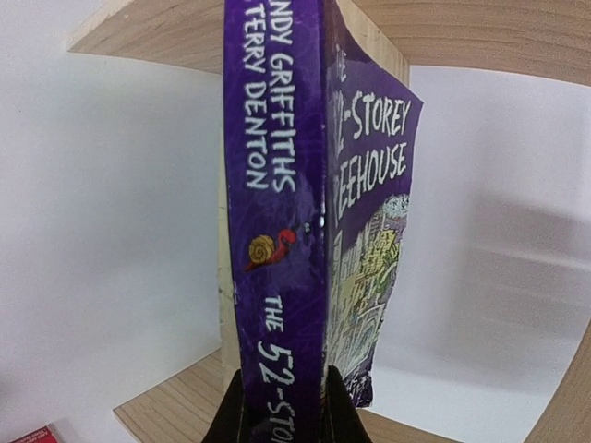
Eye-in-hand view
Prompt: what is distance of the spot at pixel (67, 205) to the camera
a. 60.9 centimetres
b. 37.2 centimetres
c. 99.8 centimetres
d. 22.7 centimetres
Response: d

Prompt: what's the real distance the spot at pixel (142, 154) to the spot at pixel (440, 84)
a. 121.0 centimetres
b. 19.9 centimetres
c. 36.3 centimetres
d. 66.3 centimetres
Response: c

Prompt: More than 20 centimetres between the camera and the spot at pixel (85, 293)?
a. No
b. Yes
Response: b

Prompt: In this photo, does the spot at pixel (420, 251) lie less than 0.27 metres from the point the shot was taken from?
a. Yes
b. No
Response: b

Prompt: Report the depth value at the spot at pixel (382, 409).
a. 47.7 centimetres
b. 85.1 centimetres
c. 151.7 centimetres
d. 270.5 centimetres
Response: a

